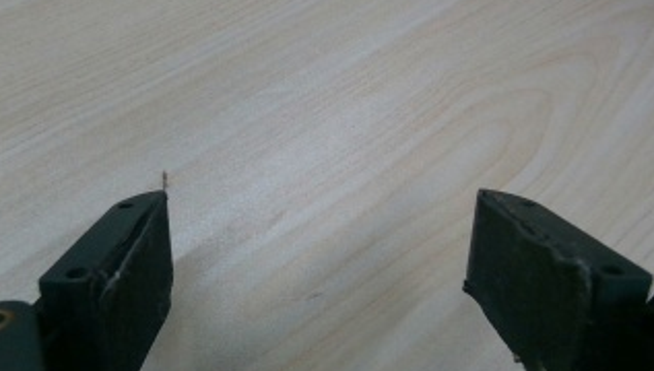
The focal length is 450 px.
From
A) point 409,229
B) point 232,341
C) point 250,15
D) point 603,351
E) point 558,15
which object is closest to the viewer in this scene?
point 603,351

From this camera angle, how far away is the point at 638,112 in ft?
0.548

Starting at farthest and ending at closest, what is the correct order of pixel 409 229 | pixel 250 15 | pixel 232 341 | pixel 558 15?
pixel 558 15 → pixel 250 15 → pixel 409 229 → pixel 232 341

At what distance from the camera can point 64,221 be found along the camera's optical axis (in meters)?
0.111

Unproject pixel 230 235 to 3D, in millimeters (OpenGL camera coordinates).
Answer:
(-26, -14, -118)

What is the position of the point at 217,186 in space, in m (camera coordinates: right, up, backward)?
(-0.031, 0.000, -0.123)

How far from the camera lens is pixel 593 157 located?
0.506 ft

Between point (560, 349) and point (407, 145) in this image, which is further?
point (407, 145)

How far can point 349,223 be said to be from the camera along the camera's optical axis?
12.7 centimetres

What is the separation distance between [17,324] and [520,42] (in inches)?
6.95

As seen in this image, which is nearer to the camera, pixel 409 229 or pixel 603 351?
pixel 603 351

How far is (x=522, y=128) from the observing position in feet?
0.504

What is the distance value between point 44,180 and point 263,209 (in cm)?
6.0

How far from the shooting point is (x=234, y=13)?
0.152 metres

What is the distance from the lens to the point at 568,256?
7.2 centimetres

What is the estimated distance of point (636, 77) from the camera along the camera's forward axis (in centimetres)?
17.5

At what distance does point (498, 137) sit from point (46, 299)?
0.135m

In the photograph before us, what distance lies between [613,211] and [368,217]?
79mm

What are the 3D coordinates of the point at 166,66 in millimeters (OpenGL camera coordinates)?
(-51, 38, -137)

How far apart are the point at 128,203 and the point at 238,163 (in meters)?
0.048

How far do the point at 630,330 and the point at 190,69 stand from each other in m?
0.126

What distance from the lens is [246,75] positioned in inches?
5.58
